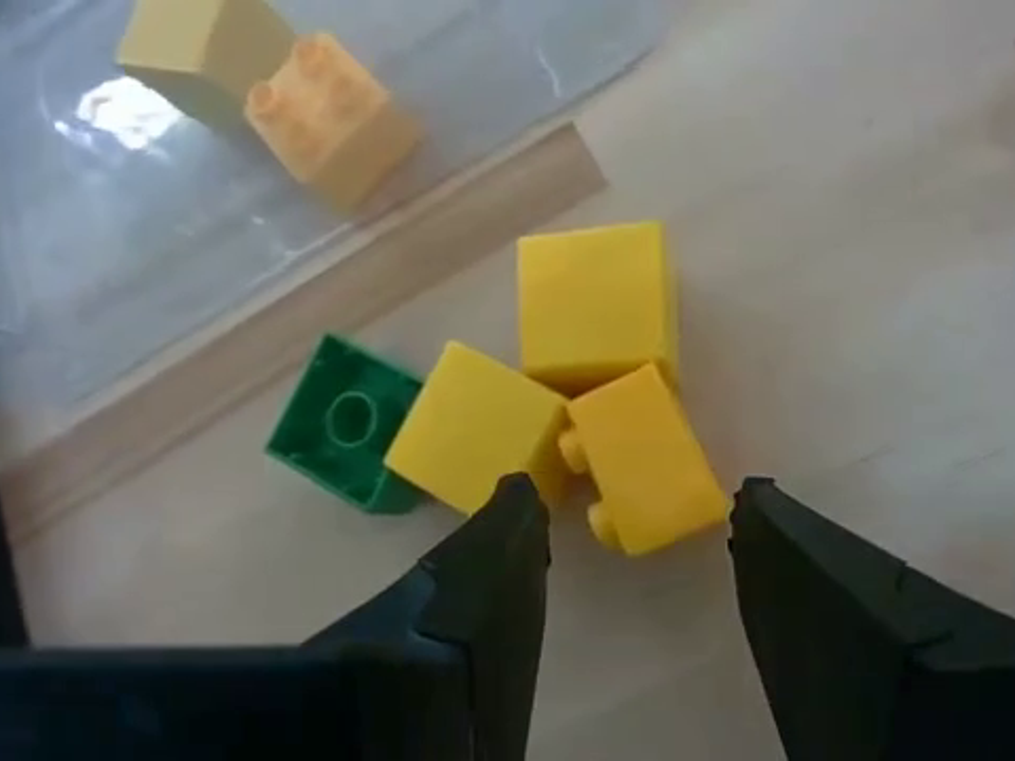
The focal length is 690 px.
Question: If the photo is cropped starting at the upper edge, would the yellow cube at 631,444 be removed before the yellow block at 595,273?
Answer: No.

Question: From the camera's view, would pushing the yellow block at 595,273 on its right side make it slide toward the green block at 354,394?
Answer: Yes.

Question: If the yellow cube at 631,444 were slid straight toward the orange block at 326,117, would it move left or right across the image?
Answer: Left.

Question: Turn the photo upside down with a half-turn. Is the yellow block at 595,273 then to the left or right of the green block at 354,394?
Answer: Left.

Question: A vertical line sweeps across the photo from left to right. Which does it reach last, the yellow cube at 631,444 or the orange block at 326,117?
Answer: The yellow cube.

